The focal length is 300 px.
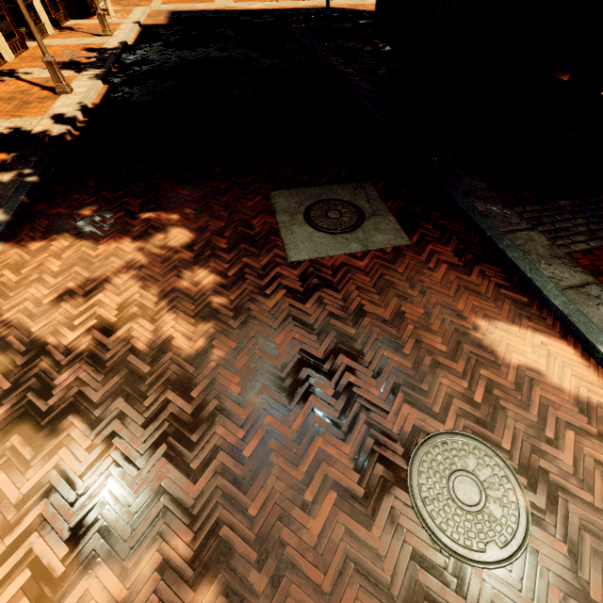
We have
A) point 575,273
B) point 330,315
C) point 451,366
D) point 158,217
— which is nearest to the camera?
point 451,366

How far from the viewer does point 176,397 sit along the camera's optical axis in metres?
3.28

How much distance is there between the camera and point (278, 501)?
8.80 ft

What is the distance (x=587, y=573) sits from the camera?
2385 millimetres

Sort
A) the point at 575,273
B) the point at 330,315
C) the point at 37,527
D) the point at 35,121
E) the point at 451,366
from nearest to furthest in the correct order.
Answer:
the point at 37,527
the point at 451,366
the point at 330,315
the point at 575,273
the point at 35,121

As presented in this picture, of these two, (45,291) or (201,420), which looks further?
(45,291)

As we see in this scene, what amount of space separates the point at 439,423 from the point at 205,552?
2.43 meters

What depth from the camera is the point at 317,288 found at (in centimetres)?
430

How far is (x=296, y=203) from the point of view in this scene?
223 inches

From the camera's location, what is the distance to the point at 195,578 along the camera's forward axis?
2361mm

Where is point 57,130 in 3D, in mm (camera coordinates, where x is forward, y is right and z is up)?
(7395, -5997, 4194)

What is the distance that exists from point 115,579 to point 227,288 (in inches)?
121

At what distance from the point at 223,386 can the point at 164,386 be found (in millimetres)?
661

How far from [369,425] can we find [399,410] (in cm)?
38

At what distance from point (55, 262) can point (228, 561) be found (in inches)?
186

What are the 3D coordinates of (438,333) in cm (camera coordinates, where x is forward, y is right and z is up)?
(382, 174, -40)

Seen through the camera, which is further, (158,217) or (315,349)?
(158,217)

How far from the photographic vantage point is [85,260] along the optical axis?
15.3 ft

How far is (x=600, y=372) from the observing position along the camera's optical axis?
348 centimetres

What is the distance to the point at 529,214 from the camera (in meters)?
5.21

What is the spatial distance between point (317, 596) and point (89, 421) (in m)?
2.65

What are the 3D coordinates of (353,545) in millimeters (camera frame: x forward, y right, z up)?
(2488, 432, -2018)

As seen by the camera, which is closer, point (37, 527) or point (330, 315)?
point (37, 527)
